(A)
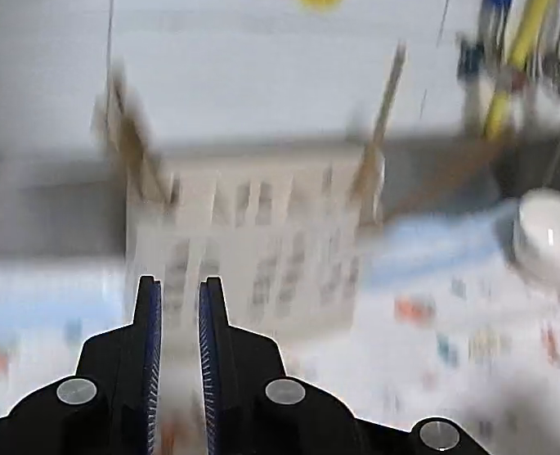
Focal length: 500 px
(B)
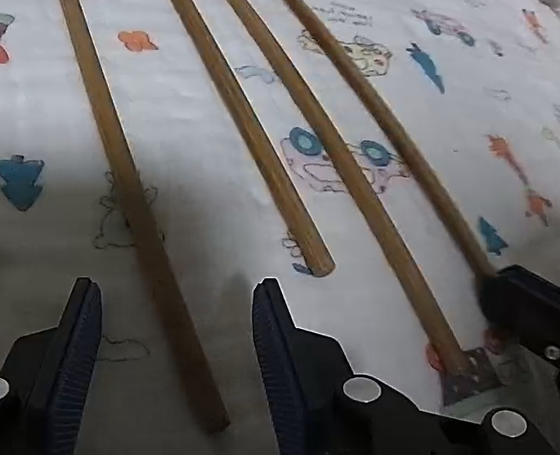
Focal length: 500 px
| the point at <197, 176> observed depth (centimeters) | 15.9 |
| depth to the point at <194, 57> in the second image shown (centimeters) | 18.5 |
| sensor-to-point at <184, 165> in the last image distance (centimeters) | 15.8 |
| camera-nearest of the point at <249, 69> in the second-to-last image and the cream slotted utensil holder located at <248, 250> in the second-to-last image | cream slotted utensil holder located at <248, 250> in the second-to-last image |
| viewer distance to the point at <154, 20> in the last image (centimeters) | 18.6 |
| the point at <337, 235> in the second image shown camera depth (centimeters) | 17.1 |
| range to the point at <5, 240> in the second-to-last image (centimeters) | 36.8 |
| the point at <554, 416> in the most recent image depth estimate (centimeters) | 17.6 |
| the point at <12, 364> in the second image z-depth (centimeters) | 8.1 |
